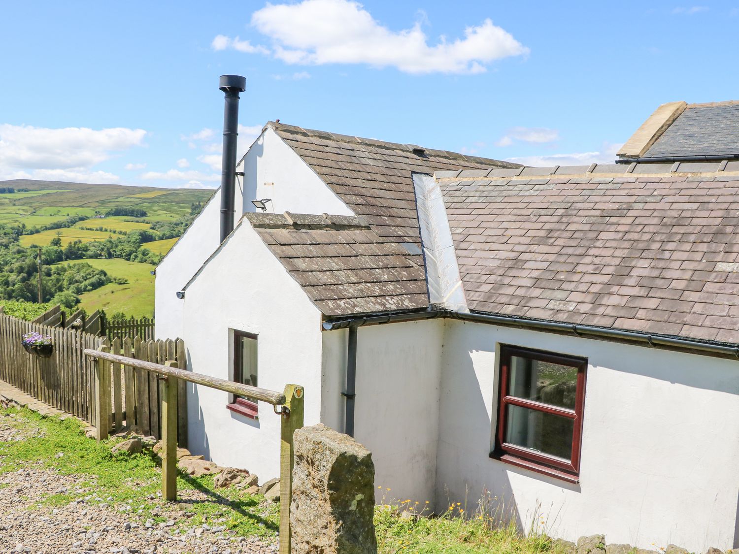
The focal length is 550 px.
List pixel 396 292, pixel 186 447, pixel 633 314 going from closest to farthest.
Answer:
pixel 633 314 → pixel 396 292 → pixel 186 447

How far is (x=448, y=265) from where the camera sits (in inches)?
364

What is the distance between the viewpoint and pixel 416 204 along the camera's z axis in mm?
11156

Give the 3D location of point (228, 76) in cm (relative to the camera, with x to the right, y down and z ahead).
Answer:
(-309, -439, 1206)

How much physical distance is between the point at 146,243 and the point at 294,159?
222 ft

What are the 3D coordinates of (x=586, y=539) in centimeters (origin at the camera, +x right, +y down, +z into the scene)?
(251, 304, 639)

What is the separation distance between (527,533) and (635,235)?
4478 millimetres

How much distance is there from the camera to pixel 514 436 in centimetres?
795

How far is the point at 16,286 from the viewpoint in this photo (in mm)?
41781

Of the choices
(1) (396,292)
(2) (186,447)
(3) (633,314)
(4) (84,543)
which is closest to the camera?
(4) (84,543)

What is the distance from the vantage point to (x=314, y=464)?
4434 millimetres

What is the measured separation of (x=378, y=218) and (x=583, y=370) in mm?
4405

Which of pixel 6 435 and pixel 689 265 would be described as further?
pixel 6 435

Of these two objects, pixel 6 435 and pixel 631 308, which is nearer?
pixel 631 308

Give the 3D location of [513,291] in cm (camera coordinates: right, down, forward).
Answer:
(208, 21, 800)

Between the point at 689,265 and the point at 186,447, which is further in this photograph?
the point at 186,447

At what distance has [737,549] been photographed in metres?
5.39

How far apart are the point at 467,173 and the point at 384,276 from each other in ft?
15.4

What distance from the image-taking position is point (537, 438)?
773cm

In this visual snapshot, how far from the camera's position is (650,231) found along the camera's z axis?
805 cm

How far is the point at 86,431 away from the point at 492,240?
7.70 m

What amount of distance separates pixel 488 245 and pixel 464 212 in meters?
1.48

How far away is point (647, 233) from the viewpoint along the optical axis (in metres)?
8.02
